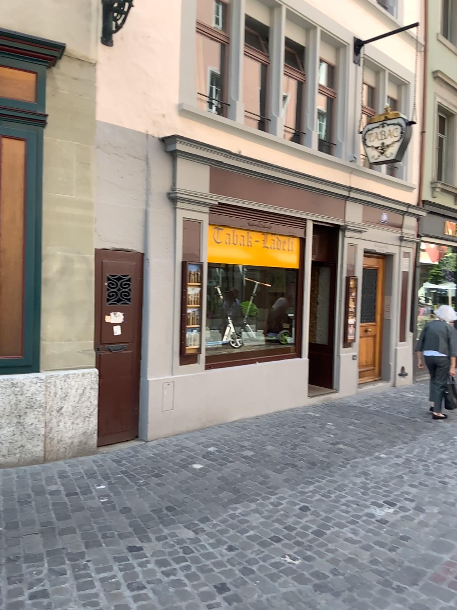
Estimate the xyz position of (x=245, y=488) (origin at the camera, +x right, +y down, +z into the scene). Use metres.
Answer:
(0.13, 1.49, 4.08)

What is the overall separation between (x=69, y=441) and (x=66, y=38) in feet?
11.7

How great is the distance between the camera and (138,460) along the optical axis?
15.0 feet

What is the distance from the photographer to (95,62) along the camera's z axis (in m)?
4.68

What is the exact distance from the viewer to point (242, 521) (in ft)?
11.5

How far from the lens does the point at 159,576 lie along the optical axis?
9.26ft

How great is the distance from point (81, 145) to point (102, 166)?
0.28m

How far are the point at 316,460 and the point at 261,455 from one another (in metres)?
0.52

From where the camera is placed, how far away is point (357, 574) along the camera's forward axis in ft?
9.73

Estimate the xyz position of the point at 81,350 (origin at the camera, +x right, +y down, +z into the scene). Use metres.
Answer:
(-1.37, 0.43, 4.67)

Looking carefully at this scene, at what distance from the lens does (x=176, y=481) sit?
4.12 m

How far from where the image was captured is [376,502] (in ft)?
13.0

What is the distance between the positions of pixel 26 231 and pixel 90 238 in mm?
587

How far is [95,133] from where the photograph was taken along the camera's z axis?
15.5 ft

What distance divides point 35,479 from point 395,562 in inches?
108

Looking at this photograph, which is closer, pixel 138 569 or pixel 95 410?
pixel 138 569

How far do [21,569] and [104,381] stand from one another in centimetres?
217

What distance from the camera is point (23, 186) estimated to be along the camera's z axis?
4285 mm

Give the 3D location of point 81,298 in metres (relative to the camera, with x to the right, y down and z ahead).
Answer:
(-1.36, -0.05, 4.66)
